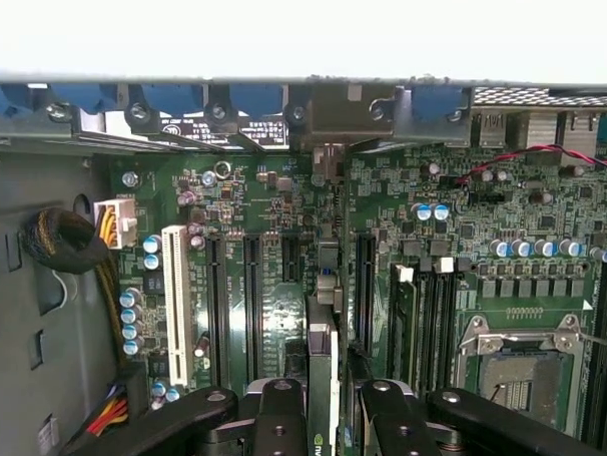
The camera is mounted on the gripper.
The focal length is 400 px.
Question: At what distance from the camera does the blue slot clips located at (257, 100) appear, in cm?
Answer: About 8.9 cm

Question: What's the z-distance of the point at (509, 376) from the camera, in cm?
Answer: About 23.0 cm

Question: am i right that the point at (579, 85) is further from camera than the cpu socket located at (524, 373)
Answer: No

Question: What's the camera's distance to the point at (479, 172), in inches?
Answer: About 8.2 in

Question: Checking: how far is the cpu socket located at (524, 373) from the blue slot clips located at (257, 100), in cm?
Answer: About 23.1 cm

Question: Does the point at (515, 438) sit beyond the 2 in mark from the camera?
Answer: Yes

